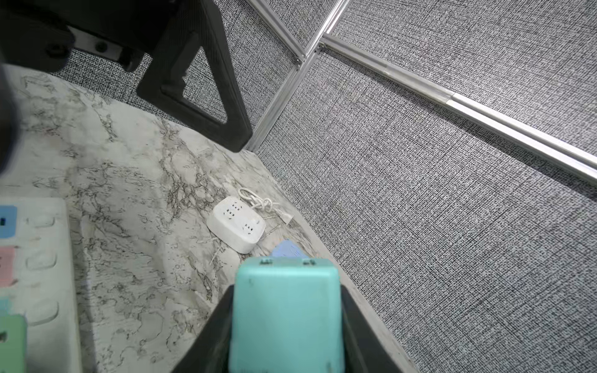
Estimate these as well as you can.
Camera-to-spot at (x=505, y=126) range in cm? 43.1
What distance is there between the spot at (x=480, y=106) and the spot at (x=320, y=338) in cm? 59.6
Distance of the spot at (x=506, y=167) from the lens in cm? 44.3
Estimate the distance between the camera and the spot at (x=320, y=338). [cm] 7.1
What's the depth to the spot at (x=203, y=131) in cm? 11.6
